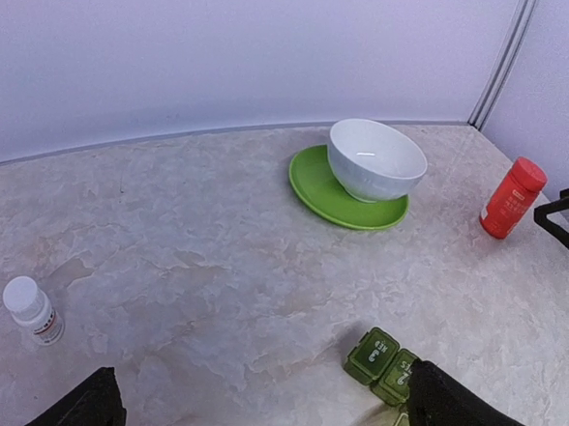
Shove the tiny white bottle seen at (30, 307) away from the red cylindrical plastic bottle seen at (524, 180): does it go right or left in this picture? Left.
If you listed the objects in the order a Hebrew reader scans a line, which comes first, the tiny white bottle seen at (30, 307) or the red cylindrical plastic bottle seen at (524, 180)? The red cylindrical plastic bottle.
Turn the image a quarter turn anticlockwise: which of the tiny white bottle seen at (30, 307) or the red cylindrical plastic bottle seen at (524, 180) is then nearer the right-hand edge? The tiny white bottle.
